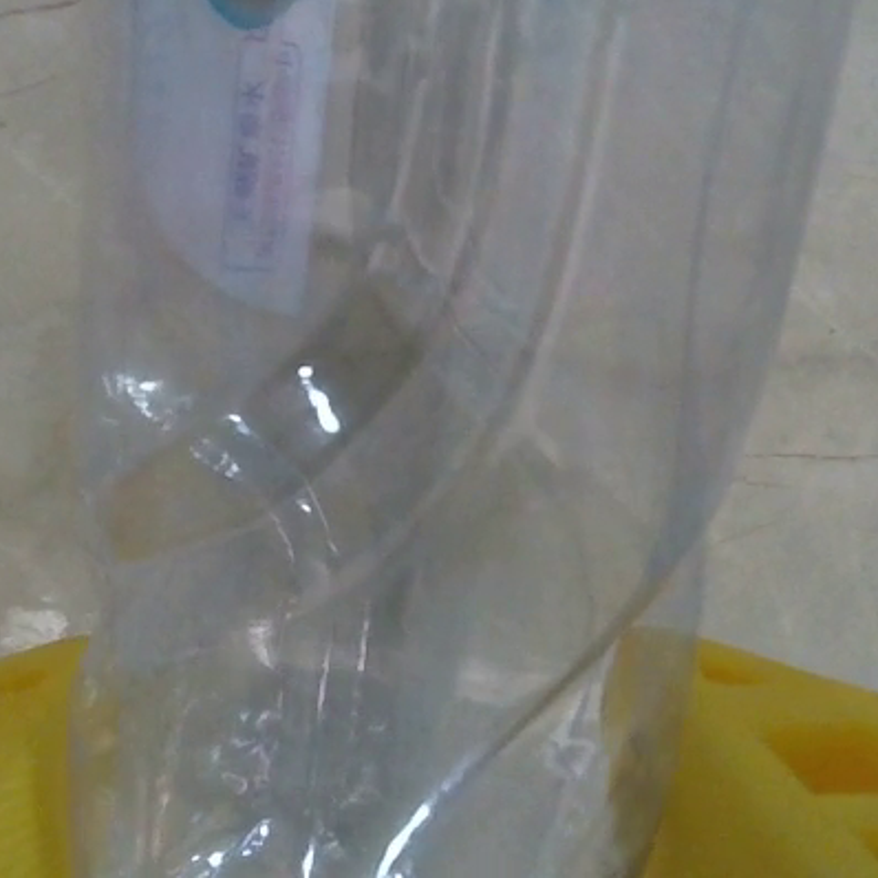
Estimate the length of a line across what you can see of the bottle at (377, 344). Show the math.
Actual size ≈ 8.4 cm
Endpoints: (88, 336), (769, 357)
Apparent size = √((769 − 88)² + (357 − 336)²) = 681 px
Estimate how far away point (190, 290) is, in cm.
9.9
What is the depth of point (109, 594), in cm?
10.9
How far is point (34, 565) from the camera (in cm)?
10.9
